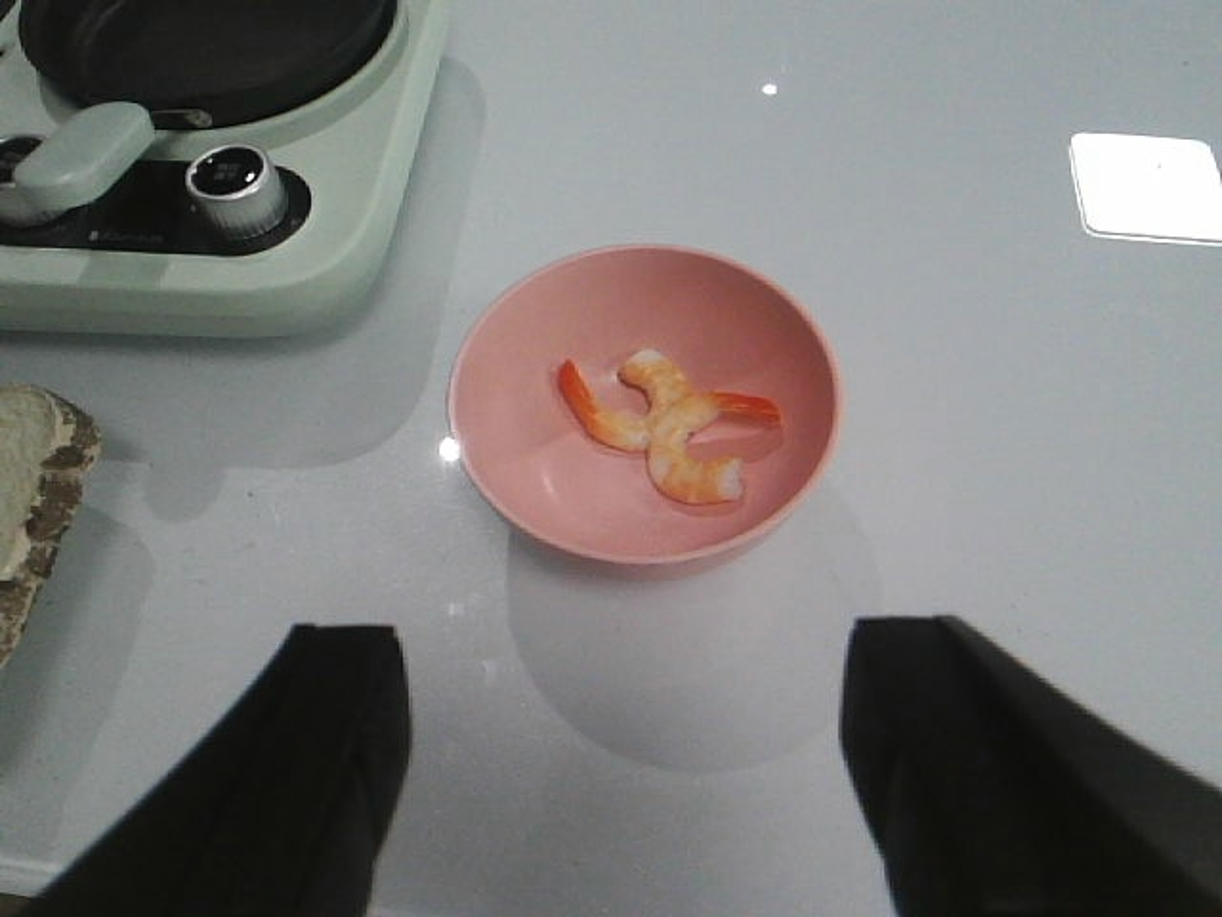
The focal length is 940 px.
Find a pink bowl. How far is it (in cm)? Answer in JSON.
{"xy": [604, 304], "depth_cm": 36.6}
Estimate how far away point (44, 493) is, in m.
0.31
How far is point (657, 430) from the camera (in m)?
0.36
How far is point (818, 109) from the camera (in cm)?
49.0
